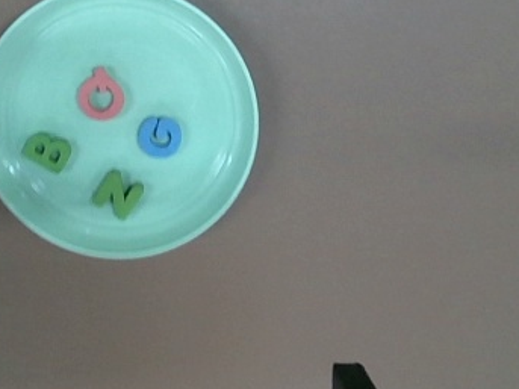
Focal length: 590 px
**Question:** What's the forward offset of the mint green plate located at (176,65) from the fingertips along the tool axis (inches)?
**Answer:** Looks like 10.7 in.

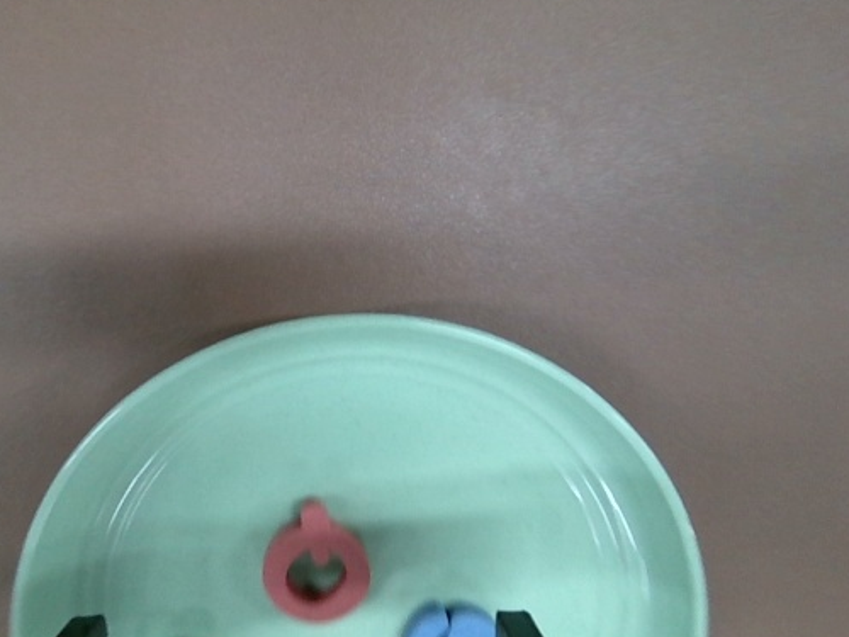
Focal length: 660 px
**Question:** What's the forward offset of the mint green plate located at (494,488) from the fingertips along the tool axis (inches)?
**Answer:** Looks like 1.5 in.

